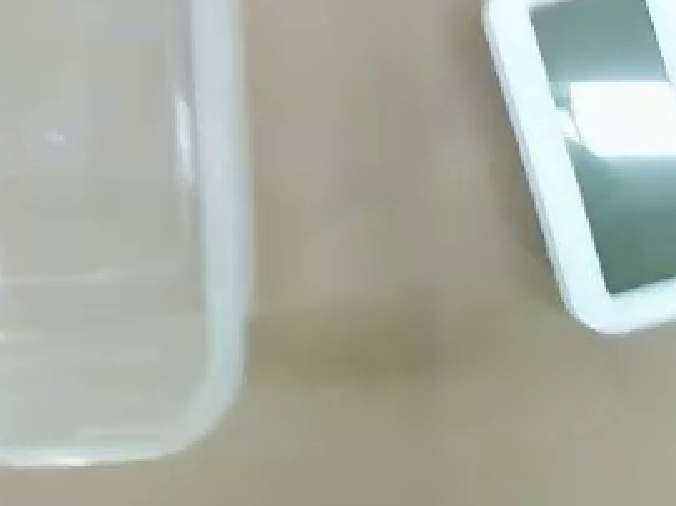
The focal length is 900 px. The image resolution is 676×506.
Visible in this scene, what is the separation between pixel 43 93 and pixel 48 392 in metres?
0.131

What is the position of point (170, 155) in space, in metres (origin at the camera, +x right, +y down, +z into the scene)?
(-0.071, -0.041, 0.378)

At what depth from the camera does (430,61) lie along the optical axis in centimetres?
35.5

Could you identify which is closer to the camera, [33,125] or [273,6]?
[273,6]

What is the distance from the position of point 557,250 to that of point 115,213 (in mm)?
190

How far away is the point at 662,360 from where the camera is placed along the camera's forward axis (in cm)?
35.7

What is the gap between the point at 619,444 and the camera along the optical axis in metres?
0.365

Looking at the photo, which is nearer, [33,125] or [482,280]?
[482,280]

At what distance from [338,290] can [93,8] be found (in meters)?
0.162

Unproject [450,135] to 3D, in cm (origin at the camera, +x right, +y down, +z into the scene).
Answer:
(4.4, -4.7, 35.8)

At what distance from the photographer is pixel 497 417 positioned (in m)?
0.372

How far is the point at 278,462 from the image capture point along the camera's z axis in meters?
0.391

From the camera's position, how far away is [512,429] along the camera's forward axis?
372mm

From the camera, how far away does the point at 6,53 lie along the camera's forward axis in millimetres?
386

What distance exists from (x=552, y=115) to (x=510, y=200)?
5.9 cm

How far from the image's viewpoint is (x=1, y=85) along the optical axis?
0.388 meters

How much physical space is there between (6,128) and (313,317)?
16.4 cm

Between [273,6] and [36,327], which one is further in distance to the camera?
[36,327]

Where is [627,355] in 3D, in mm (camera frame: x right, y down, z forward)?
(119, 42, 359)

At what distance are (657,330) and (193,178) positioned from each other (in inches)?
8.00

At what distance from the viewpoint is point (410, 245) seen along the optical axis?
1.203 ft
